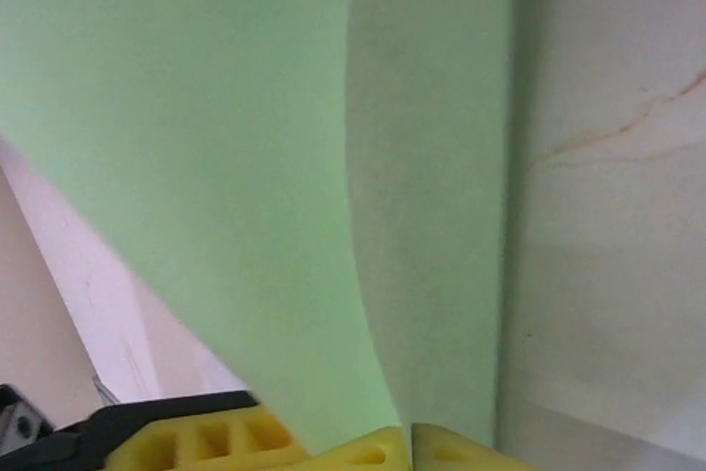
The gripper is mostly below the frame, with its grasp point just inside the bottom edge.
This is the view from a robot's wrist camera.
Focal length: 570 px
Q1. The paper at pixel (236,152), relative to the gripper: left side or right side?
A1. Left.

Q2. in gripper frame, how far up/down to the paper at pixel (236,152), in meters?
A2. 0.037 m up.

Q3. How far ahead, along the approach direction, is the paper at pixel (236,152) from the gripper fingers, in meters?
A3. Approx. 0.048 m.

